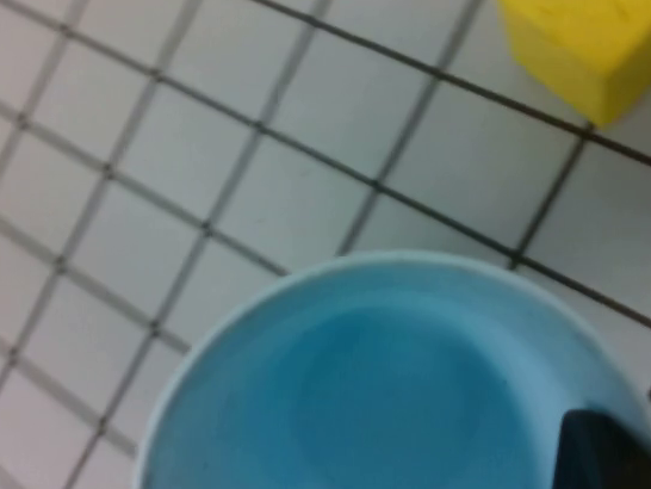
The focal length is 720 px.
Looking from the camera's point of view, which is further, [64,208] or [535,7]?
[64,208]

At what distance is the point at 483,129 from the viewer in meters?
0.221

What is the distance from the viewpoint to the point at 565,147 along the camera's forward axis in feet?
0.695

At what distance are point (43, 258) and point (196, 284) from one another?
0.065m

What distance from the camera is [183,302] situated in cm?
24.7

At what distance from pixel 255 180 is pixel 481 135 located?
0.076m

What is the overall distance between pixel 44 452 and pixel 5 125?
0.126 m

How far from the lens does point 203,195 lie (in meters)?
0.250

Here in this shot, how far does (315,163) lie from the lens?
0.784 ft

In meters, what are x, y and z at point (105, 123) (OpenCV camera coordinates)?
(-0.081, -0.045, 0.268)

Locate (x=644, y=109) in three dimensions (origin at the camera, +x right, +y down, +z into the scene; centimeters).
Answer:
(8.9, -3.8, 20.3)

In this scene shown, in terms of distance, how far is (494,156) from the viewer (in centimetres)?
22.0

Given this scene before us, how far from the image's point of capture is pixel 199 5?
0.858ft

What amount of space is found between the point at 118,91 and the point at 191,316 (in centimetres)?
9.0

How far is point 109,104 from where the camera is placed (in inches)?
10.59

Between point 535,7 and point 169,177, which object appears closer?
point 535,7

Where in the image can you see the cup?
[383, 413]
